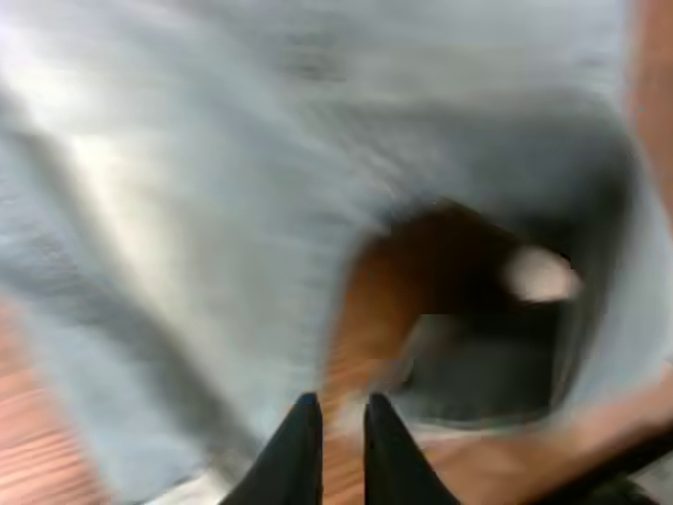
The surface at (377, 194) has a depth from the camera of 26.7 centimetres.
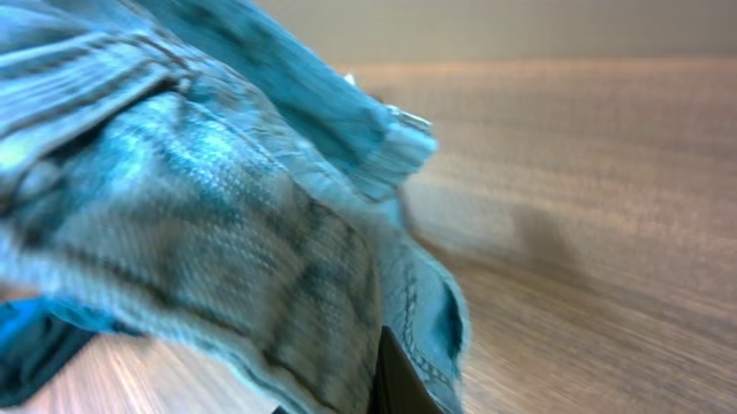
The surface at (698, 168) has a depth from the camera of 26.5 centimetres.
